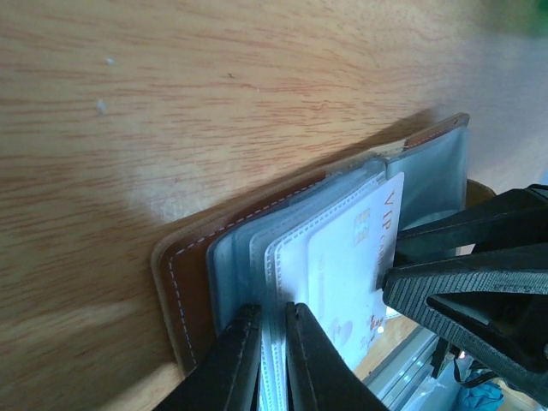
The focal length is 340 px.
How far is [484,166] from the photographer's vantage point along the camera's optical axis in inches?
10.00

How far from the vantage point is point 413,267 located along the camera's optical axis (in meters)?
0.128

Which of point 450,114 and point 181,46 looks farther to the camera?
point 450,114

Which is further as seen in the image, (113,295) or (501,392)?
(501,392)

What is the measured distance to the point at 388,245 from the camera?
130 millimetres

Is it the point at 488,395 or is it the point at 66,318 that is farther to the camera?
the point at 488,395

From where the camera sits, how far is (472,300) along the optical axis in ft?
0.438

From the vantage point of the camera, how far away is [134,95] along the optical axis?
0.060 m

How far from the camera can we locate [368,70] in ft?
0.353

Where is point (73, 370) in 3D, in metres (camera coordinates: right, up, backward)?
(-0.041, -0.035, -0.069)

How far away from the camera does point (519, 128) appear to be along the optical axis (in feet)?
0.970

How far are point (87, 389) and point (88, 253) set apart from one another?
0.033 metres

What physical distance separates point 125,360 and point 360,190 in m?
0.078

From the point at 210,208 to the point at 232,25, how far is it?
0.040 meters

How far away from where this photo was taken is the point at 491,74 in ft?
0.634

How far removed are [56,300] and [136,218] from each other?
0.067 ft

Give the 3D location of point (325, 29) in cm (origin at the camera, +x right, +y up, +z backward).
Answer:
(1.4, 4.6, -8.8)
